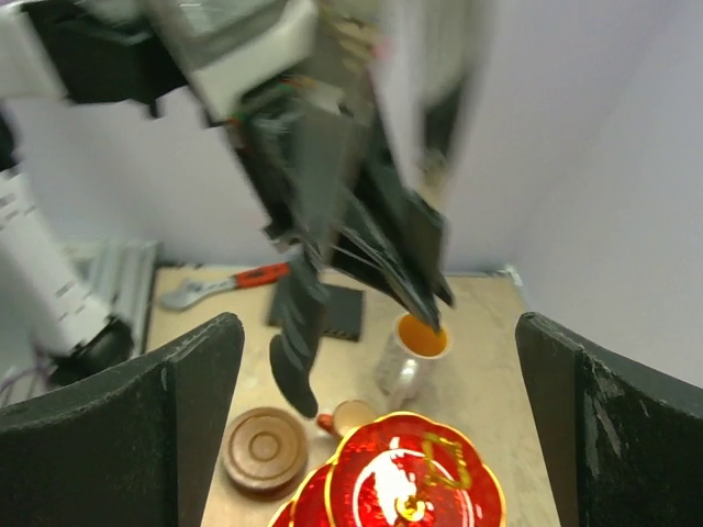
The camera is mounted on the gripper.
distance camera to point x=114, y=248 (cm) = 85
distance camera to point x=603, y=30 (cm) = 71
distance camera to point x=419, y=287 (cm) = 23
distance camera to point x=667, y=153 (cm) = 71
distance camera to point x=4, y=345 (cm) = 69
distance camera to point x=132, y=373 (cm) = 10
